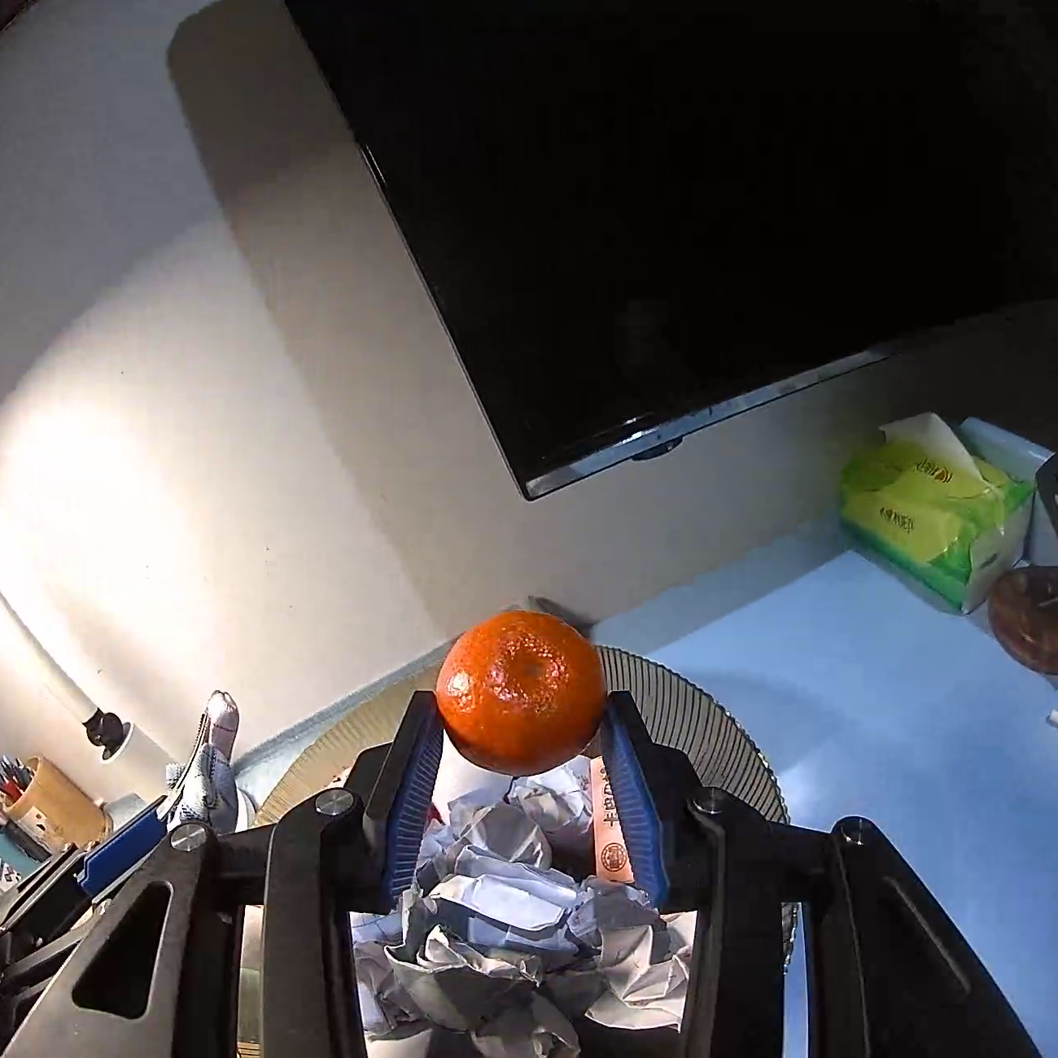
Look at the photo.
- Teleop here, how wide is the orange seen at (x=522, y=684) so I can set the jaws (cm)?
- roughly 3.9 centimeters
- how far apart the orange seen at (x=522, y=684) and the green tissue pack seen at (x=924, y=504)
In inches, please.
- roughly 11.7 inches
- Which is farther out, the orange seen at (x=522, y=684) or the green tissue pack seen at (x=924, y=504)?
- the green tissue pack
